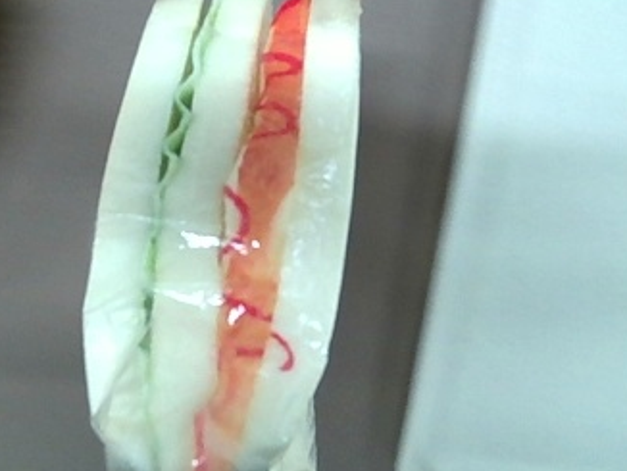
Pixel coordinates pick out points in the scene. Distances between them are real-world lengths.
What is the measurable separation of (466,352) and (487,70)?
0.366ft

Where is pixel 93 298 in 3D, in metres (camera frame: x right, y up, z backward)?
(-0.043, -0.012, -0.142)

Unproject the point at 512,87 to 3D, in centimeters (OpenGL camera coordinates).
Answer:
(7.1, 5.3, -27.0)

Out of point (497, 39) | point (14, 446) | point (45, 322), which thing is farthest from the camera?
point (14, 446)

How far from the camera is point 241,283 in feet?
0.474

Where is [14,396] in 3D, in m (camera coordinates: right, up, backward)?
(-0.130, -0.070, -0.317)

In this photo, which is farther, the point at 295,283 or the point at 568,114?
the point at 568,114

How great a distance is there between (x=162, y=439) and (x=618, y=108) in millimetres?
210

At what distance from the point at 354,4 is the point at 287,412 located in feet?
0.311

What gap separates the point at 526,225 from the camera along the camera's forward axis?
287 millimetres

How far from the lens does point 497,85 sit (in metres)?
0.269

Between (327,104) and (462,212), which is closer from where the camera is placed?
(327,104)

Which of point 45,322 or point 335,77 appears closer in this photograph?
point 335,77

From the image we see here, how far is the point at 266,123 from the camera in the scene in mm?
158

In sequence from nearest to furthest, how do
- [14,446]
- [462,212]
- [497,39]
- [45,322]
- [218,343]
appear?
[218,343] < [497,39] < [462,212] < [45,322] < [14,446]

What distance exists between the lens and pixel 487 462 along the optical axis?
1.052 ft

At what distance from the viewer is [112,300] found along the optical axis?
0.142 m

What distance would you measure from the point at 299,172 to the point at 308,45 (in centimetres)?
3.3

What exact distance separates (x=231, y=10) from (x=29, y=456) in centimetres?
24.2

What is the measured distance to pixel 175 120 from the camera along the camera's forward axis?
158 millimetres

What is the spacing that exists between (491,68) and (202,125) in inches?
5.67

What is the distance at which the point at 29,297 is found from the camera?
0.301m

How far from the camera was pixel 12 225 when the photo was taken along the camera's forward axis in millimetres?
291
